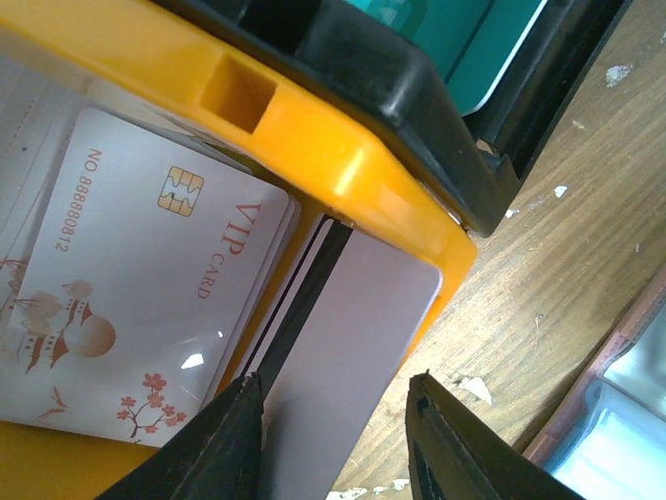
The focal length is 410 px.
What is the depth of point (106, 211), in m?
0.103
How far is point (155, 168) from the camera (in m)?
0.102
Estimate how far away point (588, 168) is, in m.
0.130
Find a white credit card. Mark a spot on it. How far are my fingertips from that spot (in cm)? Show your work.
Where the fingertips would meet: pixel (334, 400), depth ~ 9.5 cm
White credit card: pixel (156, 236), depth ~ 10.5 cm
Ahead = object depth - fingertip depth = 10.5 - 9.5 = 1.0 cm
Right of the fingertips ~ -4.6 cm
Down from the fingertips ~ -3.9 cm
Total distance = sqrt(ahead**2 + right**2 + down**2) = sqrt(1.0**2 + (-4.6)**2 + (-3.9)**2) = 6.1 cm
